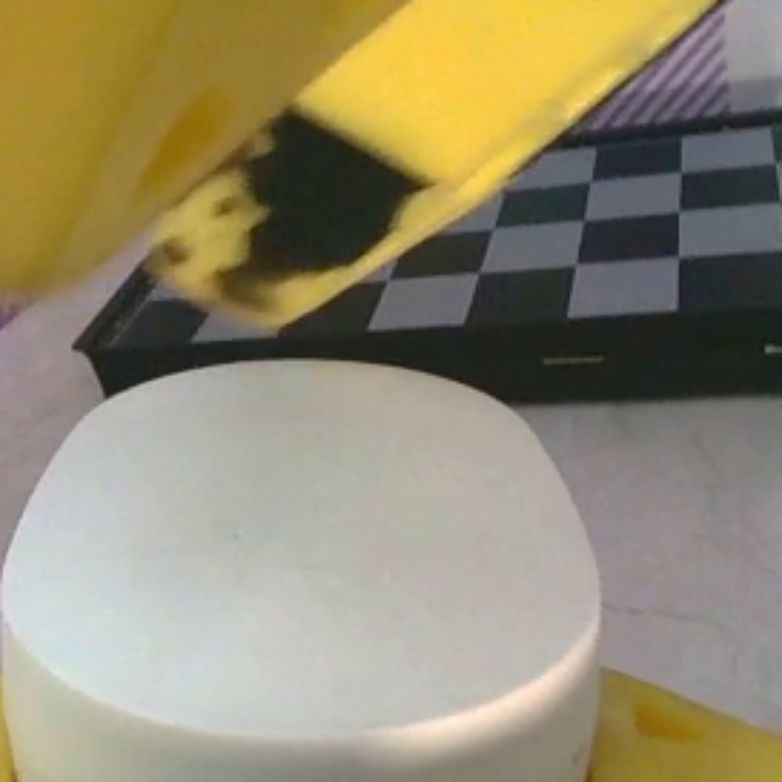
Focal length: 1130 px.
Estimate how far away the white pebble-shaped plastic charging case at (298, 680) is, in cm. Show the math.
Physical span: about 3.5 cm
Edges: (4, 680), (594, 680)
Span in pixels = 594 - 4 = 590 px
Depth = focal length * physical span / span in pixels = 1130 * 3.5 / 590 = 6.7 cm
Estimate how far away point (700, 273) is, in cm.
42.8
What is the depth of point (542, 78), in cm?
10.4
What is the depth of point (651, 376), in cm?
43.0
